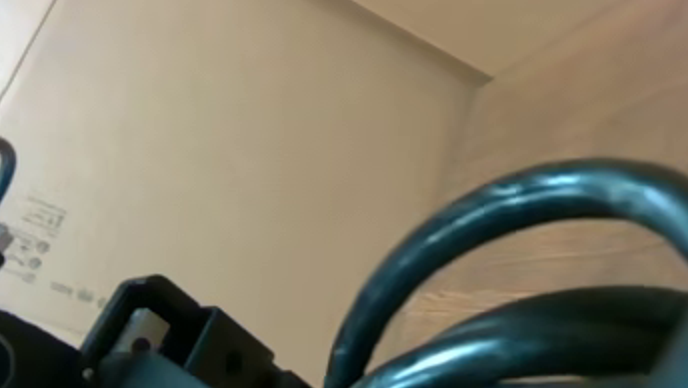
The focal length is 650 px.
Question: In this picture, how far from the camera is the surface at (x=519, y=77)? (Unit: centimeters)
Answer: 97.8 centimeters

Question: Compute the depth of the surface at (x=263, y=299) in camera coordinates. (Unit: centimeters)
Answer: 98.9 centimeters

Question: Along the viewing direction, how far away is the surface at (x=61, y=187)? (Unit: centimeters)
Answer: 93.6 centimeters

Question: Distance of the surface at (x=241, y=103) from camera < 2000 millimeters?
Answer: Yes

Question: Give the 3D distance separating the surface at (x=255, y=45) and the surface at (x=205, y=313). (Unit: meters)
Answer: 0.905 meters

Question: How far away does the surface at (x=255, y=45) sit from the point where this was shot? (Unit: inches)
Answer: 41.1 inches

